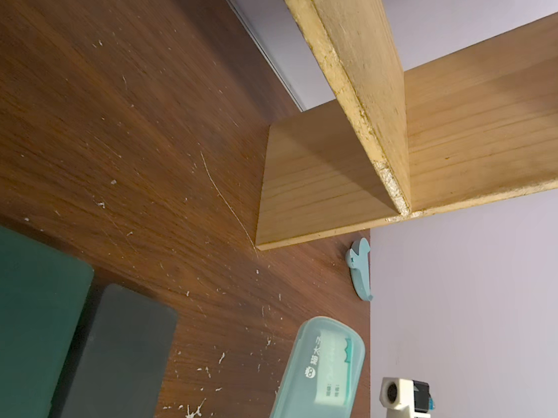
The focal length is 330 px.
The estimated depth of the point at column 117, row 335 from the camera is 27.0 centimeters.
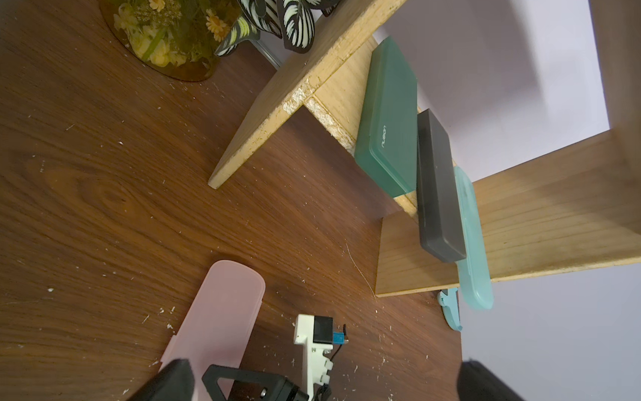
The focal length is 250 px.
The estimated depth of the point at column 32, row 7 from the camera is 30.5 centimeters.
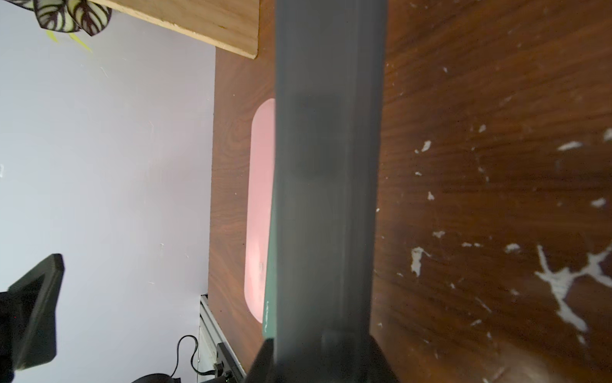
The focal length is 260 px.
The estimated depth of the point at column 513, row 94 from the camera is 10.4 centimeters.
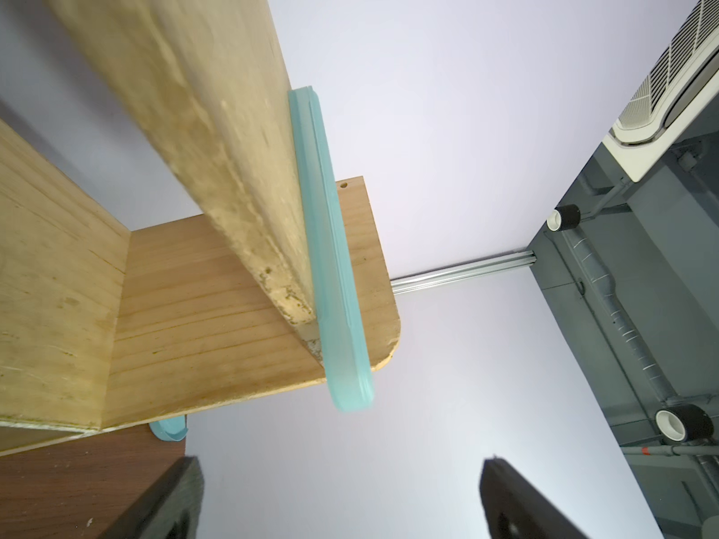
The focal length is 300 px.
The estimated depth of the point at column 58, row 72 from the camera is 32.2 centimeters.
